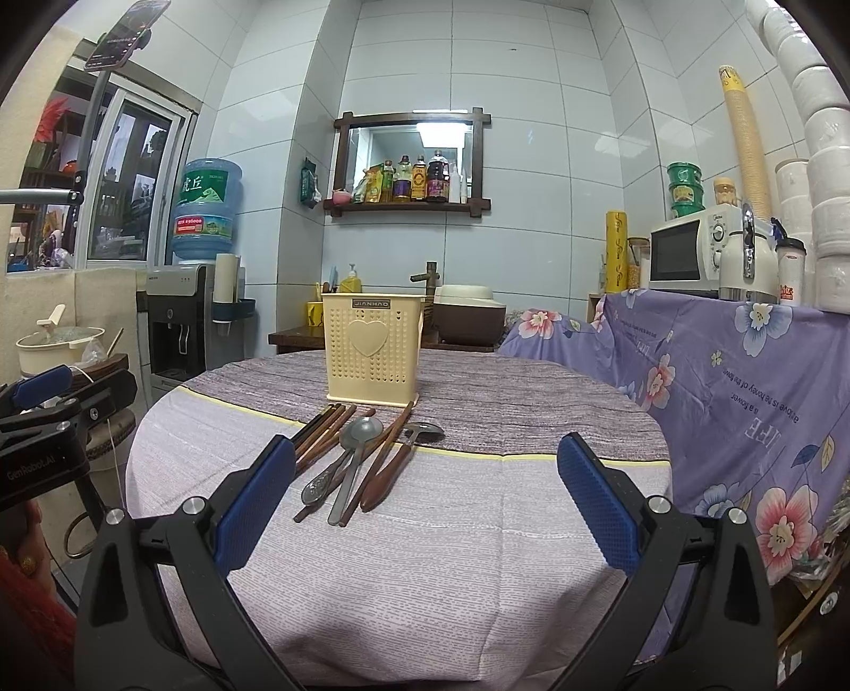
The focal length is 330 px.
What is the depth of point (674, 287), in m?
0.83
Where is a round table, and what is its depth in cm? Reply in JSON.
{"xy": [425, 558], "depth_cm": 17.1}
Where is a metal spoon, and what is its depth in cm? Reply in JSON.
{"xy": [364, 431], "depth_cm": 33.2}
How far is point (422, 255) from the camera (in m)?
1.46
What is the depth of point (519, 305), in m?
1.45
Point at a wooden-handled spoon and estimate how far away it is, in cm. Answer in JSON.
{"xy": [404, 452], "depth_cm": 29.5}
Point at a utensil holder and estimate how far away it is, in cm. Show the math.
Position in the image: (373, 348)
Edge pixels: (326, 349), (418, 351)
Size in the image = sqrt((418 - 326)^2 + (351 - 349)^2) = 92 px
Real size: about 13.2 cm
Depth = focal length * real size / size in the image = 330 * 13.2 / 92 = 47.3 cm
